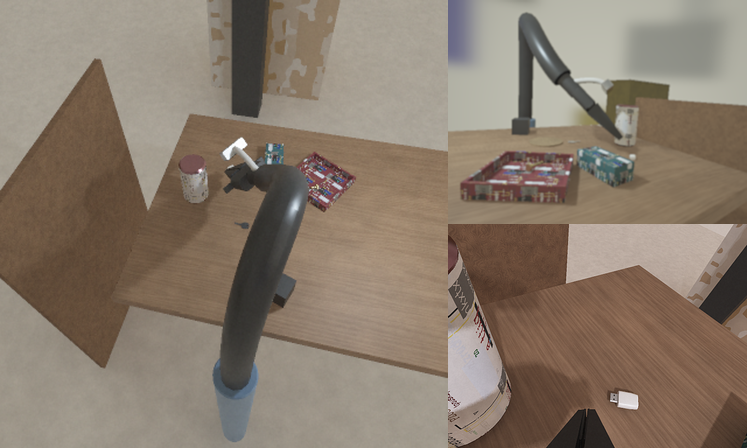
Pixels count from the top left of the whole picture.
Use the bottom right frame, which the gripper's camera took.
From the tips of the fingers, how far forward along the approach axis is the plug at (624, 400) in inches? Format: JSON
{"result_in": 1.7}
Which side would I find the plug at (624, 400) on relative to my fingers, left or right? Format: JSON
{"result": "right"}
